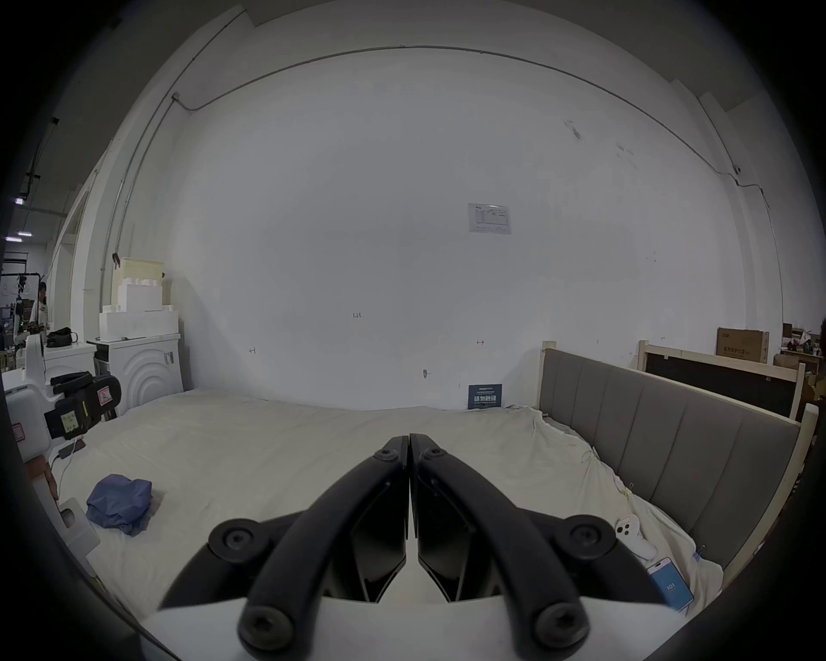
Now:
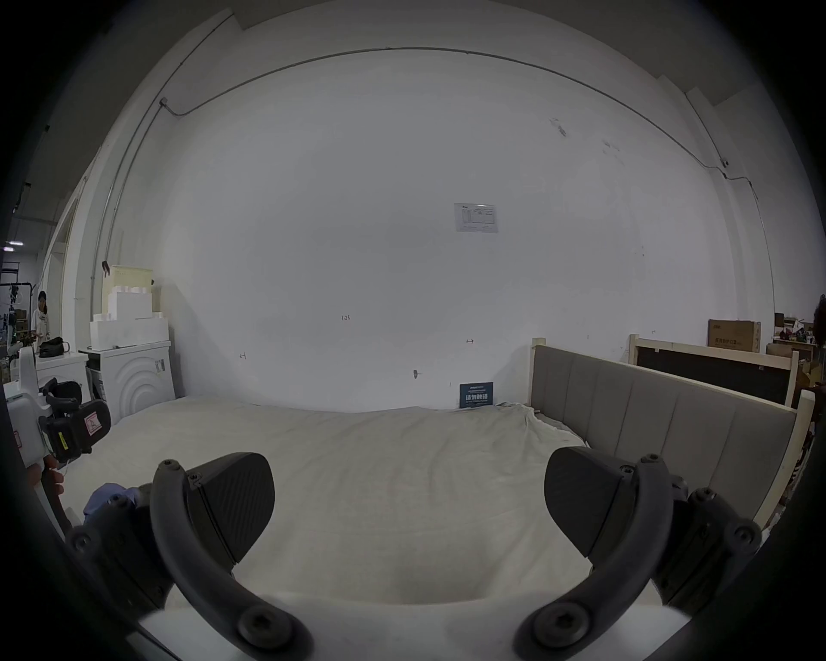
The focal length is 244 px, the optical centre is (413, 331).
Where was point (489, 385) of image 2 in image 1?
[498, 387]
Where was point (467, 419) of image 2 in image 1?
[475, 421]
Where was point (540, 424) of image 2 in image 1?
[548, 428]
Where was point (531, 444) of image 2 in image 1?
[538, 448]
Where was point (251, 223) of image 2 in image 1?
[263, 219]
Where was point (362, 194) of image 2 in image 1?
[376, 192]
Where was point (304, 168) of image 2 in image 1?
[317, 164]
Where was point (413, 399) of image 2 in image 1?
[422, 398]
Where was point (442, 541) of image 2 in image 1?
hidden
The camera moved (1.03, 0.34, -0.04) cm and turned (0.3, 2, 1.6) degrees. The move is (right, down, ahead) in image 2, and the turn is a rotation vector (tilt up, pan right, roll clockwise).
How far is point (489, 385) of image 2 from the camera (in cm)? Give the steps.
In image 1: (498, 387)
Lens distortion: small
With the camera's turn undone = (498, 387) rotated by (-0.3, -2, -1.6) degrees = (490, 385)
Shift in x = 490 - 489 = 1 px, too small to triangulate
Depth by eye ~ 119.2 cm
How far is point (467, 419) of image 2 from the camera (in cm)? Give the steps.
In image 1: (475, 421)
Lens distortion: small
With the camera's turn undone = (475, 421) rotated by (-0.3, -2, -1.6) degrees = (469, 420)
Shift in x = 469 - 467 = 2 px, too small to triangulate
Depth by eye ~ 98.9 cm
